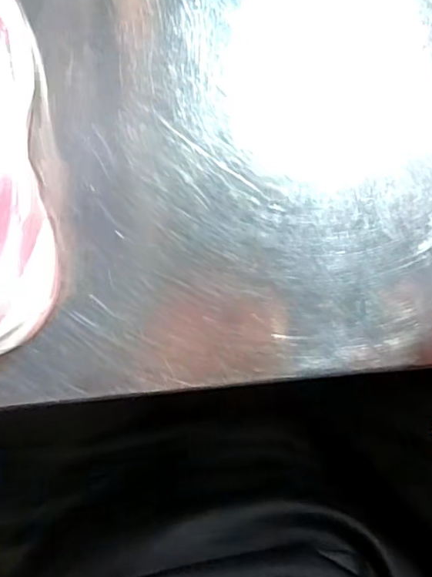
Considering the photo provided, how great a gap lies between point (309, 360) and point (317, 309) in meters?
0.029

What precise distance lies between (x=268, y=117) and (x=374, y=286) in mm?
117

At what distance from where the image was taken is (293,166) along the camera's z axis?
304 millimetres

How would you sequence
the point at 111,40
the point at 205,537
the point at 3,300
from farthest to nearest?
the point at 205,537
the point at 111,40
the point at 3,300

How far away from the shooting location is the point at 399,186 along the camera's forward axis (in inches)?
12.13

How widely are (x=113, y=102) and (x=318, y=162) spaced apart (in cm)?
12.1

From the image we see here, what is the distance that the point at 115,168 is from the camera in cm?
30.1

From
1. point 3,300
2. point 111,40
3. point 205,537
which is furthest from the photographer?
point 205,537

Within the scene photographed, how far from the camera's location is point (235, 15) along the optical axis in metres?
0.293

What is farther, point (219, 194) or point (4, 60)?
point (219, 194)

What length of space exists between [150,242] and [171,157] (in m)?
0.049

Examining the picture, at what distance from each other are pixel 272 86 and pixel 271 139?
3.1 cm

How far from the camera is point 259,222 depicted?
30.8 cm

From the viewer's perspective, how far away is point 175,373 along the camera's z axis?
0.315 m

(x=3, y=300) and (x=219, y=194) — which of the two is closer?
(x=3, y=300)

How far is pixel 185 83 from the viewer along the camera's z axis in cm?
29.7

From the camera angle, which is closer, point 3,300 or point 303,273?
point 3,300

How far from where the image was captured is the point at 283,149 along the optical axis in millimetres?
303

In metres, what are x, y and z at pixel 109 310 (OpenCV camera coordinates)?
(-0.058, 0.010, 0.313)

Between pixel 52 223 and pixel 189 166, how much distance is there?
0.266ft

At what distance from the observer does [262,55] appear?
0.297 metres

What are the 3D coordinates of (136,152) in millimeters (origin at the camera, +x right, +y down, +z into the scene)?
(-44, -77, 300)

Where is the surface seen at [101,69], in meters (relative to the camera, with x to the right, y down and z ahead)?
(-0.063, -0.122, 0.294)
